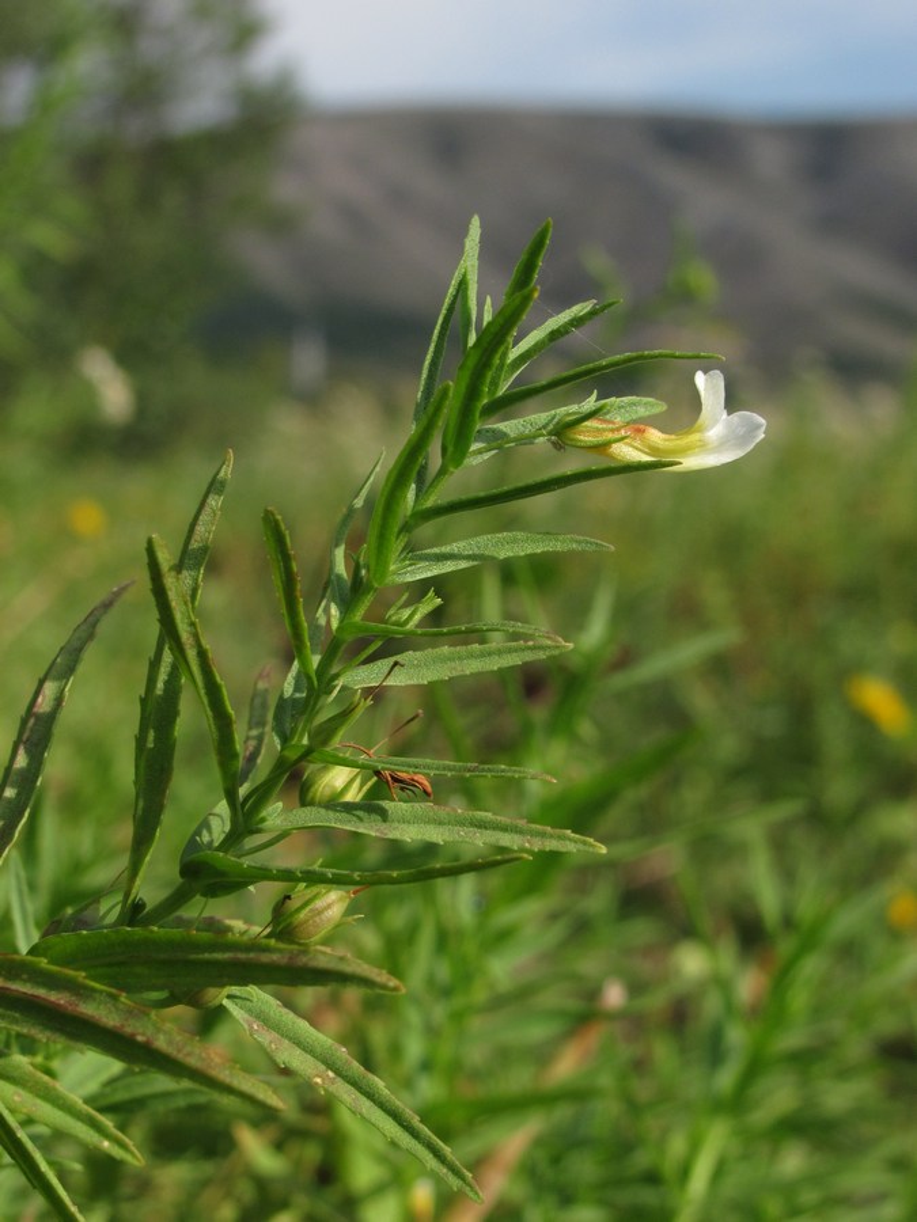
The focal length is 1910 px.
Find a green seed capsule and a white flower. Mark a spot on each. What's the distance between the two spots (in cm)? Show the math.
Green seed capsule: at (309, 914), depth ≈ 14.4 cm
White flower: at (679, 446), depth ≈ 14.7 cm
Gap across the image ≈ 4.5 cm
Depth gap = 14.7 − 14.4 = 0.3 cm
Total distance = √(gap across the image² + depth gap²) = √(4.5² + 0.3²) = 4.5 cm
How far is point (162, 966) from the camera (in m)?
0.132
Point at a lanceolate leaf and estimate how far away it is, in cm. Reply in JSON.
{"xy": [166, 698], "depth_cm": 14.4}
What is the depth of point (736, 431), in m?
0.143
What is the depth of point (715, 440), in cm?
14.5
